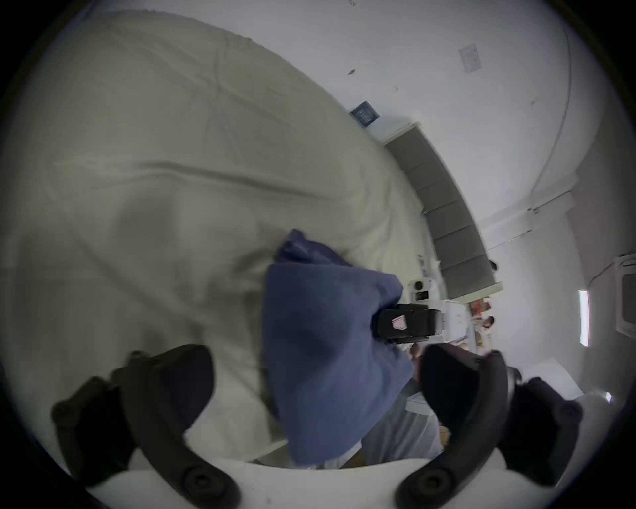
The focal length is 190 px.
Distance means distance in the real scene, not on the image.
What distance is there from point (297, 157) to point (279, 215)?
146 millimetres

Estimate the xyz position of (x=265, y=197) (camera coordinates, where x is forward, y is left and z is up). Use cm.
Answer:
(20.3, 6.0, 6.6)

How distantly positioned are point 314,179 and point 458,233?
900mm

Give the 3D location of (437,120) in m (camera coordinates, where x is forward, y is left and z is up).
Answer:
(1.051, -0.951, 1.076)

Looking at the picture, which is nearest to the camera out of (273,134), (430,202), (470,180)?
(273,134)

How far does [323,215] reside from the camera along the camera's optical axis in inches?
11.31

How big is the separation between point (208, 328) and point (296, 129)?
39.0cm

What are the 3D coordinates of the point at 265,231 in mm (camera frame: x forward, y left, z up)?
(188, 54, 24)

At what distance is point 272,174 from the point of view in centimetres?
22.6

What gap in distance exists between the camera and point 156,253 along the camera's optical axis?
0.099 m

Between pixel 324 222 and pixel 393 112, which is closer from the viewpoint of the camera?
pixel 324 222

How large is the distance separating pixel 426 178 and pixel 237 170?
112.4 cm

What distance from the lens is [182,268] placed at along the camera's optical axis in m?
0.113

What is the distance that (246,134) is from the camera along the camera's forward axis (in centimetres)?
21.2

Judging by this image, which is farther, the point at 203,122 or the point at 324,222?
the point at 324,222

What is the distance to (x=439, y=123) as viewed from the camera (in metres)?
1.070

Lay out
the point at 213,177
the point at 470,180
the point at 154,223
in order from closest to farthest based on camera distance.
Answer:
the point at 154,223 → the point at 213,177 → the point at 470,180

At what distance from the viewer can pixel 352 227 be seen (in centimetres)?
34.3

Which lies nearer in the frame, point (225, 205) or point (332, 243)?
point (225, 205)

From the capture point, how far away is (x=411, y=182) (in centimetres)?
100.4

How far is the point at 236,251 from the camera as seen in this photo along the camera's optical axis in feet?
0.502

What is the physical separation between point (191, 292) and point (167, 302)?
0.066 ft

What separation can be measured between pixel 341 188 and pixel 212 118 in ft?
0.893
